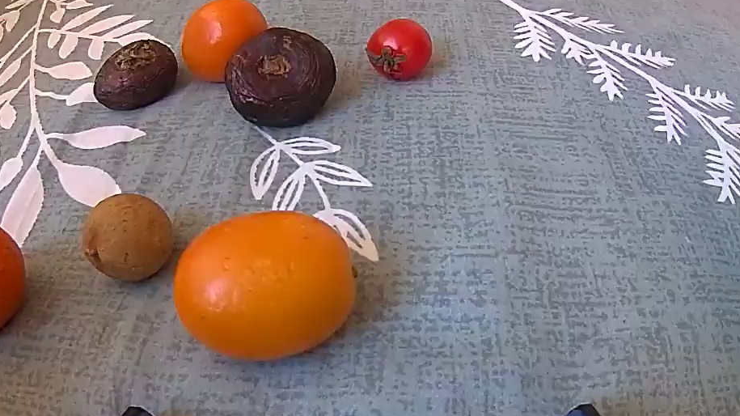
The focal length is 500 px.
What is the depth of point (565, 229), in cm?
14.8
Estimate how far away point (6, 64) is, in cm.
24.5
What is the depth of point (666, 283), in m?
0.132
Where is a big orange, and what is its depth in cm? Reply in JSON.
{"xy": [223, 23], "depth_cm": 18.0}
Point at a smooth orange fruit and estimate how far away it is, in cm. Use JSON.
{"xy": [264, 286], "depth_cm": 10.6}
